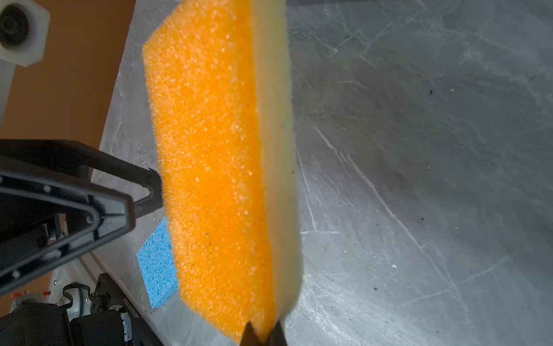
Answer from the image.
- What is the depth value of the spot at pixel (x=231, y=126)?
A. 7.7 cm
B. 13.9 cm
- A. 7.7 cm
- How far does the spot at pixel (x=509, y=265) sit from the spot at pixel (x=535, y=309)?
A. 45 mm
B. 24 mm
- B. 24 mm
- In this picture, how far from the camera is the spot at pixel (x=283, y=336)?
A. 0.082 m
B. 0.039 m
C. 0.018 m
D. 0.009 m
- A. 0.082 m
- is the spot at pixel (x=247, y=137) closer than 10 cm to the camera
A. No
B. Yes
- B. Yes
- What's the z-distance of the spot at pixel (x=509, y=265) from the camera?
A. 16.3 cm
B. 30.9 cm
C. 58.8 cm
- A. 16.3 cm
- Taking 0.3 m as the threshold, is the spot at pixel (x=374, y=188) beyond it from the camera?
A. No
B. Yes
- A. No
